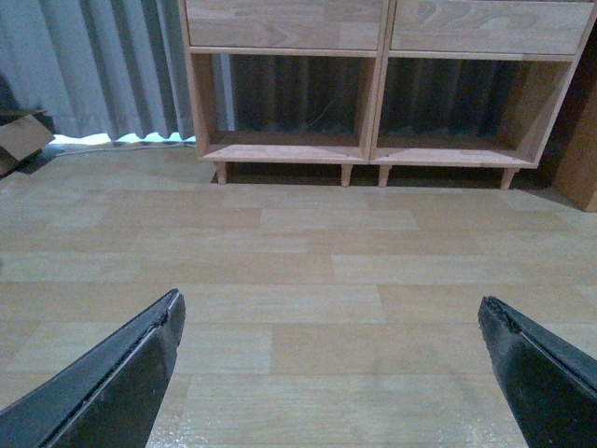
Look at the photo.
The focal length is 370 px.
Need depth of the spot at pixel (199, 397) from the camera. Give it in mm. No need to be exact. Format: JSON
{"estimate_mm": 647}
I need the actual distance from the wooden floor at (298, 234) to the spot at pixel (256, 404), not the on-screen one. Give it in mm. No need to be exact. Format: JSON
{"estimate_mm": 534}
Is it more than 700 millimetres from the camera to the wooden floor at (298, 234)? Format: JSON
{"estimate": true}
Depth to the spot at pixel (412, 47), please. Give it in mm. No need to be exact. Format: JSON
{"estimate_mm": 1143}
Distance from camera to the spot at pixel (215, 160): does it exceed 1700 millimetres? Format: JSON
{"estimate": false}
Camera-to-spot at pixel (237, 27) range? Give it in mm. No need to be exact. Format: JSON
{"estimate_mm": 1096}
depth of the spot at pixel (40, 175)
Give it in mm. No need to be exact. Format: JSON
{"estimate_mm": 1371}
